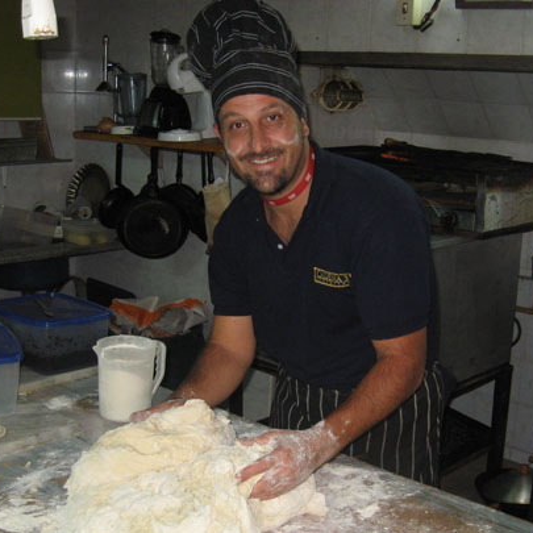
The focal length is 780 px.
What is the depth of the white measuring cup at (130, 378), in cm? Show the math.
Opposite edges: (125, 334), (125, 422)
True span ≈ 20.7 cm
Span in pixels = 422 - 334 = 88 px
Distance = focal length × true span / span in pixels = 780 × 20.7 / 88 = 183.5 cm
